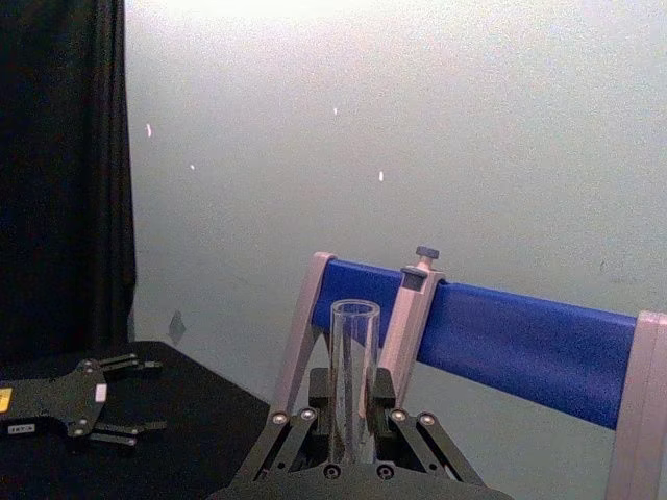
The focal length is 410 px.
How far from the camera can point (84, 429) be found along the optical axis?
1.108 ft

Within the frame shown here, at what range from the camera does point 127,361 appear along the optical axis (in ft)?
1.373

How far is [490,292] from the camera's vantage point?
0.310m

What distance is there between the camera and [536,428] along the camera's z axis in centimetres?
39.0

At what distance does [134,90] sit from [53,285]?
1.539ft

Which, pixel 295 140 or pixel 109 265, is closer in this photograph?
pixel 295 140

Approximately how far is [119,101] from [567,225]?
3.077 ft

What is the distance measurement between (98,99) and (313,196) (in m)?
0.636

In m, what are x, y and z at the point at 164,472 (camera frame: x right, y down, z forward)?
(-0.193, 0.257, 0.471)

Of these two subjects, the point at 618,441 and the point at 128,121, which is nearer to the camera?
the point at 618,441

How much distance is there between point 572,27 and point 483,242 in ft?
0.670

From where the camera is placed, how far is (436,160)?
0.447m

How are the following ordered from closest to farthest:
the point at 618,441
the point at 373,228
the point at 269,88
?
1. the point at 618,441
2. the point at 373,228
3. the point at 269,88

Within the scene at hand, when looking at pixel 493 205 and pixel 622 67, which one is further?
pixel 493 205

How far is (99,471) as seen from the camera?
46.2 centimetres

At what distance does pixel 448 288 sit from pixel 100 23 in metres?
0.964

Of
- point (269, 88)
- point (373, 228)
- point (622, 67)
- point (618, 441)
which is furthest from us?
point (269, 88)

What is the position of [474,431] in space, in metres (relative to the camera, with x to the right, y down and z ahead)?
(0.152, 0.192, 0.431)

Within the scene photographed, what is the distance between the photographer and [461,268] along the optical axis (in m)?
0.435

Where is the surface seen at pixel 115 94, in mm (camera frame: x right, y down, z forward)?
(-482, -349, 909)

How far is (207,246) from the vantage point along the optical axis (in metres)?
0.756

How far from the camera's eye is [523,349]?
28.1 cm

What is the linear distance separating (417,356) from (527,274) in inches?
5.78
